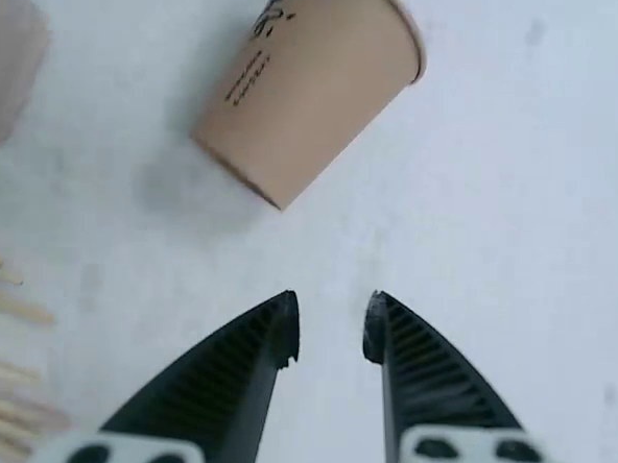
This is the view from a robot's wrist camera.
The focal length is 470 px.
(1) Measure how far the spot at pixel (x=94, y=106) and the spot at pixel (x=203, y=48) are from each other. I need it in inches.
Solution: 2.4 in.
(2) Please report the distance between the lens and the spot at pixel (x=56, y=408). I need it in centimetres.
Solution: 22.8 cm.
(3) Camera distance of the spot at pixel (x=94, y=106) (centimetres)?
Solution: 23.1 cm.
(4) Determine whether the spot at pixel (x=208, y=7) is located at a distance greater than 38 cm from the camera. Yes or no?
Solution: No.
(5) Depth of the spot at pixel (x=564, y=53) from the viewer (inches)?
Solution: 12.0 in.
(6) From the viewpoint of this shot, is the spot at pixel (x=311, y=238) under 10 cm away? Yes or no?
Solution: No.
